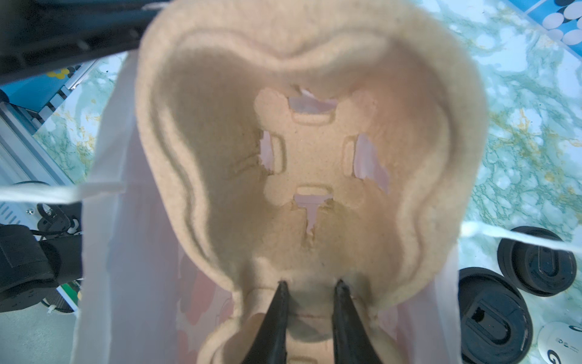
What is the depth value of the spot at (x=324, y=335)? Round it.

About 3 inches

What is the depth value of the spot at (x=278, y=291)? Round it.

About 3 inches

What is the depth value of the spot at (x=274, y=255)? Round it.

About 4 inches

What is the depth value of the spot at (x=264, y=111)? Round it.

About 4 inches

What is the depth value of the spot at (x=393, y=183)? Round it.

About 3 inches

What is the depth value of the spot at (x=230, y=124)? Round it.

About 3 inches

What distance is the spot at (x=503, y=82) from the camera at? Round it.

About 13 inches

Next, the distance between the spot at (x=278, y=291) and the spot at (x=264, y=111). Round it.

About 3 inches

